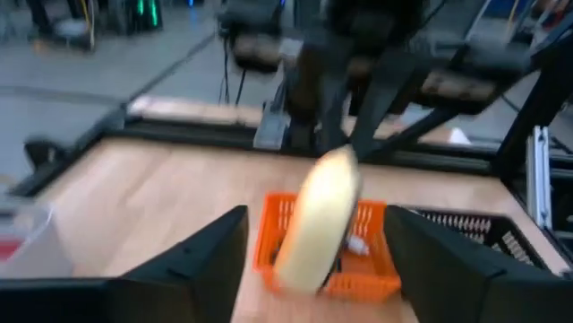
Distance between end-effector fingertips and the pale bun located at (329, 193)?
~29 millimetres
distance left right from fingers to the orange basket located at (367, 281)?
64 millimetres right
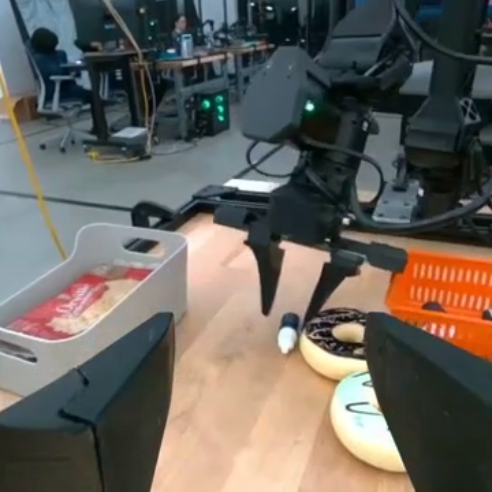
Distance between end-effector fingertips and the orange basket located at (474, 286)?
~407 millimetres
